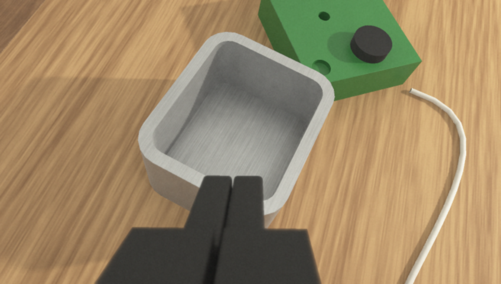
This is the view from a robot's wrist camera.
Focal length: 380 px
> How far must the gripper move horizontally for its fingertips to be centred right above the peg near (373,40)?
About 226 millimetres
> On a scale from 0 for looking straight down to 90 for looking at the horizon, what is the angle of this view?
About 28°
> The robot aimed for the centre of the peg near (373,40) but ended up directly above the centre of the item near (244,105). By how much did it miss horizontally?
About 153 millimetres
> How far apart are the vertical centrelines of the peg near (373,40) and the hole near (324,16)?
About 52 millimetres
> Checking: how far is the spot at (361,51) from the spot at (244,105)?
About 114 millimetres
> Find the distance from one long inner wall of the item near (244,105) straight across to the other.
About 91 millimetres
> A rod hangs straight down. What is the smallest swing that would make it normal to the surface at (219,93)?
About 0°
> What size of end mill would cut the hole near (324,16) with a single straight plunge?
About 12 millimetres
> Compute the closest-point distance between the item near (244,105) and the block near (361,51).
About 7 millimetres
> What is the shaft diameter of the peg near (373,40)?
About 35 millimetres
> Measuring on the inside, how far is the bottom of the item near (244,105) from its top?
About 57 millimetres
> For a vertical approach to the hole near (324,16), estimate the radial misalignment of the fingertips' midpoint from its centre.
About 237 millimetres
